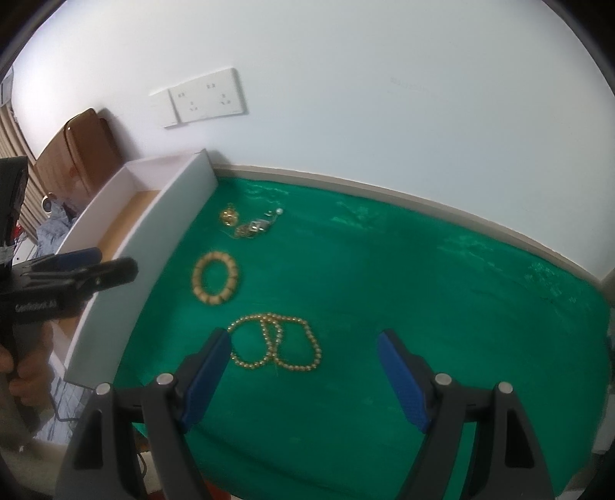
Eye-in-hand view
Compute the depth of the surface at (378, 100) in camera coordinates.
0.255m.
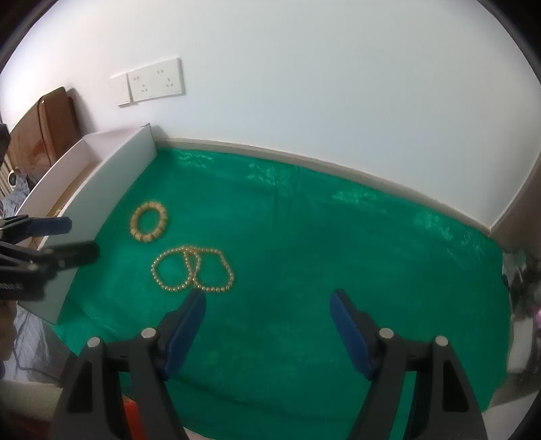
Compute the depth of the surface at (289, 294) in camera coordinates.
0.281m.
